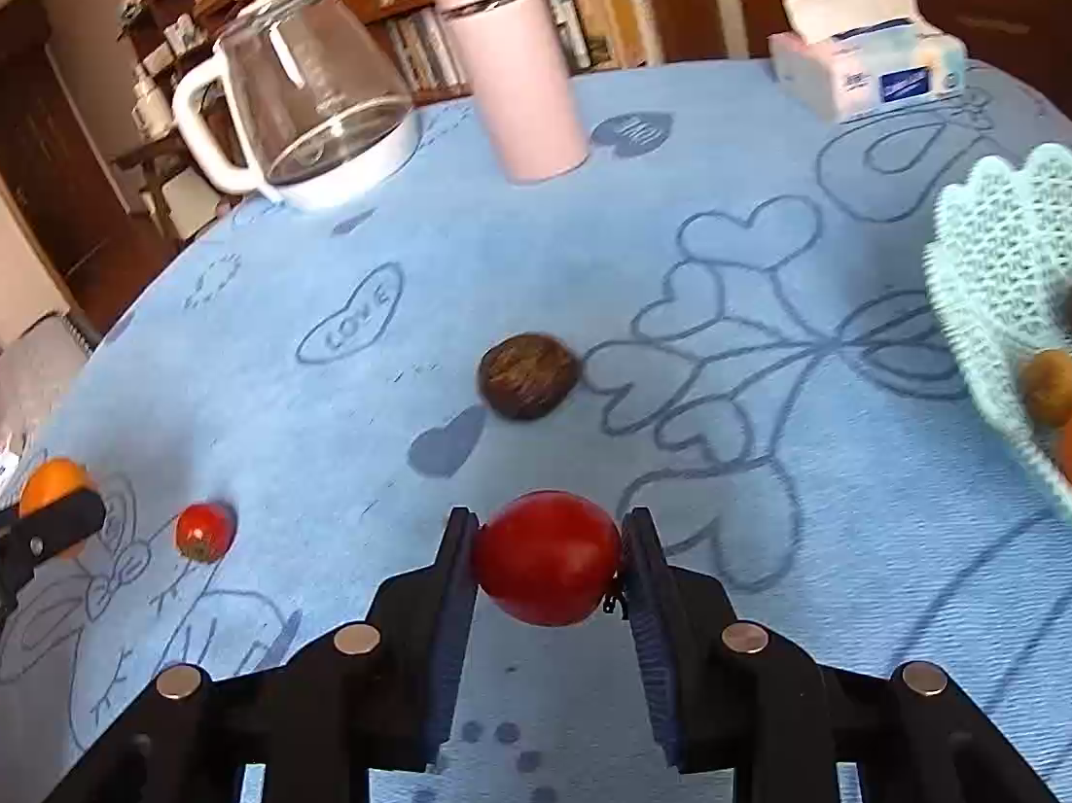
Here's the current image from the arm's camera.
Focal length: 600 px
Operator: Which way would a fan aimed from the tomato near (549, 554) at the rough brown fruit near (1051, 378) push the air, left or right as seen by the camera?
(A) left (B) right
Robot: (B) right
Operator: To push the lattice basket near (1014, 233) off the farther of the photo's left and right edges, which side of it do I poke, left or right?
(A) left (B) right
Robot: (B) right
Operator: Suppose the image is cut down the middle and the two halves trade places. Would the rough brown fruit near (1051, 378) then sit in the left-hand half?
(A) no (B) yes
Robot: (B) yes
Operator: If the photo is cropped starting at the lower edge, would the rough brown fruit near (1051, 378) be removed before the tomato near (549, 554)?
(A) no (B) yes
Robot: (A) no
